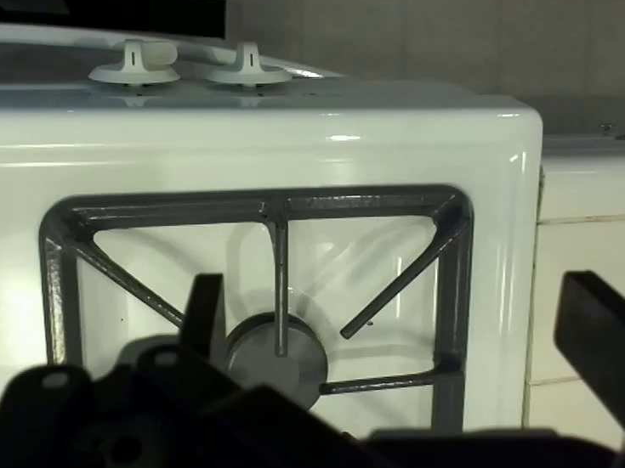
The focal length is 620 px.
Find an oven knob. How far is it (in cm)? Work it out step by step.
Pixel: (247, 73)
Edge pixels: (248, 42), (248, 86)
Apparent span = 86 − 42 = 44 px
Actual span ≈ 2.8 cm
Distance from the camera = focal length × actual span / apparent span = 620 × 2.8 / 44 = 39.5 cm
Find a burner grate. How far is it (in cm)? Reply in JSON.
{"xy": [84, 216], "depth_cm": 33.0}
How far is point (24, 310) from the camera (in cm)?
34.0
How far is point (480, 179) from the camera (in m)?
0.38
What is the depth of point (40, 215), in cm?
33.2
